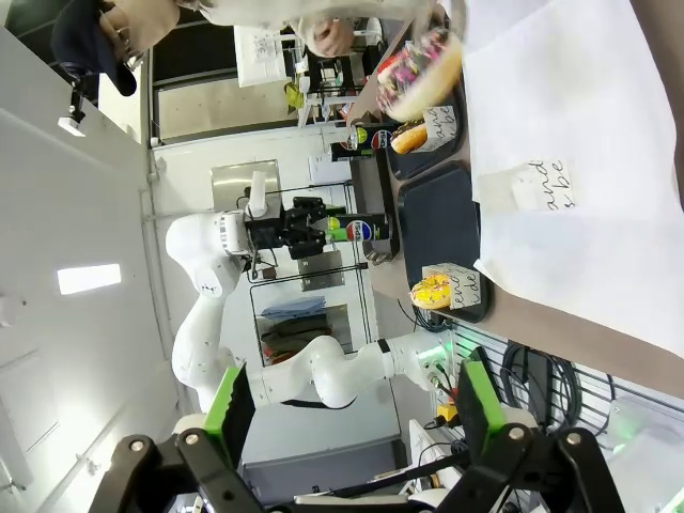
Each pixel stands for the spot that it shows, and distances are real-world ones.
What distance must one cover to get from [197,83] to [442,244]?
3.538 m

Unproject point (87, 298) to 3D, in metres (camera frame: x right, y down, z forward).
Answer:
(-1.740, 0.210, 2.340)

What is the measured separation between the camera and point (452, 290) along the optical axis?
0.563 m

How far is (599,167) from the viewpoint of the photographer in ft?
0.921

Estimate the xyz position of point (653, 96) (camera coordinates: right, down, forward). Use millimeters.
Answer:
(243, -132, 204)

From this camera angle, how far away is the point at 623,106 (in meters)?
0.237

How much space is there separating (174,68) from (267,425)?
374.6 centimetres

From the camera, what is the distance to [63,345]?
1.976m

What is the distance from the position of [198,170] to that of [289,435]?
2859mm

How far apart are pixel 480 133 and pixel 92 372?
2.711 meters

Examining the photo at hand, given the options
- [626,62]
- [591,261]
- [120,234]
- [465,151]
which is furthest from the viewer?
[120,234]

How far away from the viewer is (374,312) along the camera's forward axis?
3.896 metres

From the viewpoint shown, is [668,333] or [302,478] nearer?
[668,333]

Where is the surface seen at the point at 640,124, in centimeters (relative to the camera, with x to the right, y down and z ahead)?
(24.0, -11.4, 22.5)

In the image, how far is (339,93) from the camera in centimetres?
253.1

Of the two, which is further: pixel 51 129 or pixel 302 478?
pixel 302 478

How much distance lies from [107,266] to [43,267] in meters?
0.781

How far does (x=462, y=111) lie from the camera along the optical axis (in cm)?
52.3

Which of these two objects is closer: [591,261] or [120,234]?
[591,261]

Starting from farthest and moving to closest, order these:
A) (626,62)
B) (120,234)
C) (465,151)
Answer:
(120,234) > (465,151) > (626,62)

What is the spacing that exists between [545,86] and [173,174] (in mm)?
3673

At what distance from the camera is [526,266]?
1.349 feet

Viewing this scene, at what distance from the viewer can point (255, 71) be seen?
83.76 inches
